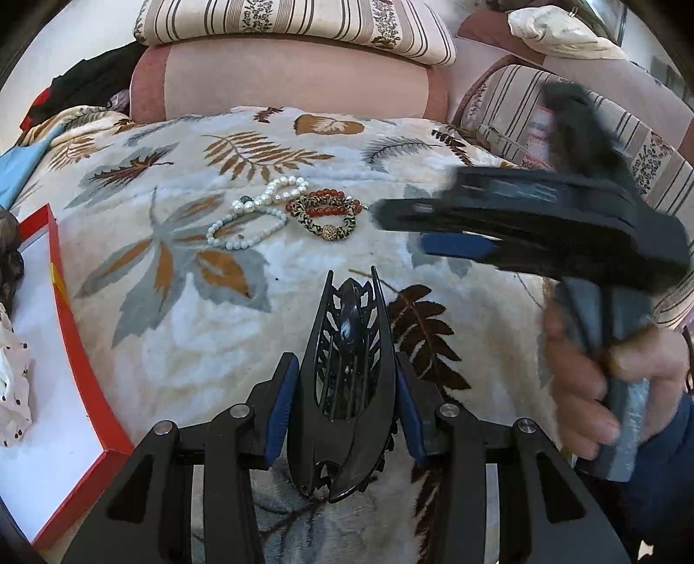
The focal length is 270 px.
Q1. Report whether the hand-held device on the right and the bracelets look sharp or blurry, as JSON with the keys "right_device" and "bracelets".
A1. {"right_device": "blurry", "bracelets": "sharp"}

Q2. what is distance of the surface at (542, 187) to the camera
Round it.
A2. roughly 8 centimeters

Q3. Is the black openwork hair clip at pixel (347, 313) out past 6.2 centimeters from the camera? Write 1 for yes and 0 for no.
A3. 1

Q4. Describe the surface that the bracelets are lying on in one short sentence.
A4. They are lying on a pale, leaf-patterned fabric cover on what looks like a sofa or bed.

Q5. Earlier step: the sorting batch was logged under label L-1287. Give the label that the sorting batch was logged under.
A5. L-1287

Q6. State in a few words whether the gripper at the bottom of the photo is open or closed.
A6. Partly open, closed onto an object

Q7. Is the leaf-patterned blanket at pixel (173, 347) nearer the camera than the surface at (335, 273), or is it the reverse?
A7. the leaf-patterned blanket at pixel (173, 347)

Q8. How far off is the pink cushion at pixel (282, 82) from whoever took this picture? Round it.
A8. roughly 42 centimeters

